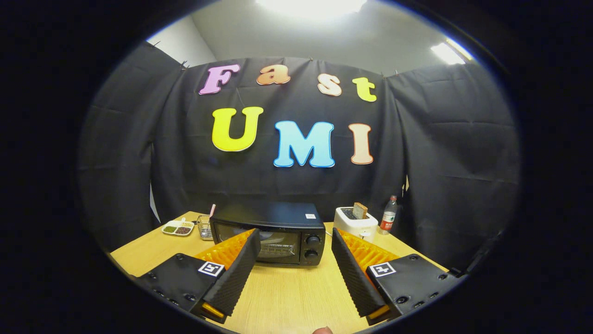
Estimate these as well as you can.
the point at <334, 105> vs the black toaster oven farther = the point at <334, 105>
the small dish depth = 19 inches
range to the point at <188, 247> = 15 inches
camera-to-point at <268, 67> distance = 36 inches
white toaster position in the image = <356, 223>
